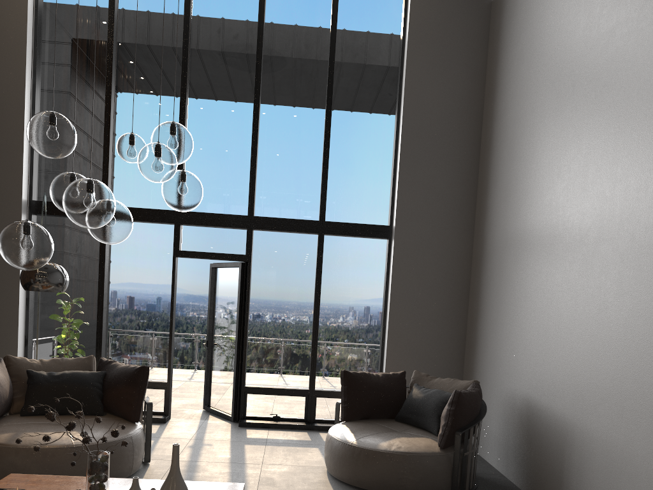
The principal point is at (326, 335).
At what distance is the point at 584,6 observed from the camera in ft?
14.1

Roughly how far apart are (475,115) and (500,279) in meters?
2.20

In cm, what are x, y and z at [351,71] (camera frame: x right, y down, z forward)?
(30, -318, 672)

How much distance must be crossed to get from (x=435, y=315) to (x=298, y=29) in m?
3.79

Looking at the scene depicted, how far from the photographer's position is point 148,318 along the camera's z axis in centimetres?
677

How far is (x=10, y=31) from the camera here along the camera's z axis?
622 centimetres

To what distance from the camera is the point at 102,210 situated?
8.63 ft

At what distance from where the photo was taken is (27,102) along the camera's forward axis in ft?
20.7

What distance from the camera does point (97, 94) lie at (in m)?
6.57

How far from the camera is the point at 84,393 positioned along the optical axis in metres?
4.93

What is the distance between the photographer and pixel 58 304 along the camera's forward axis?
670 centimetres

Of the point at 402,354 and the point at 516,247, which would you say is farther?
the point at 402,354

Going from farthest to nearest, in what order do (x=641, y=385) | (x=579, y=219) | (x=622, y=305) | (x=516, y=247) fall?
(x=516, y=247) → (x=579, y=219) → (x=622, y=305) → (x=641, y=385)

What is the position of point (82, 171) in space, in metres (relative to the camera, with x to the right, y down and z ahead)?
(-2.89, -1.95, 6.61)

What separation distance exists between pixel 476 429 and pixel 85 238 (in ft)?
16.3

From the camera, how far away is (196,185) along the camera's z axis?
3.19 meters

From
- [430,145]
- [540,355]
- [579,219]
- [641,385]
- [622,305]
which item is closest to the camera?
[641,385]

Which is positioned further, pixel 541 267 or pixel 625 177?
pixel 541 267

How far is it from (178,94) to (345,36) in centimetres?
212

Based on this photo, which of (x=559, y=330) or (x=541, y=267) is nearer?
(x=559, y=330)

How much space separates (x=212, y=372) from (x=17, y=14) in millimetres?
4658

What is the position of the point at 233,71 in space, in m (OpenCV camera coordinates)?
(-1.11, -3.15, 6.65)

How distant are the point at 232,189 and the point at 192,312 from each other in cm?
1802
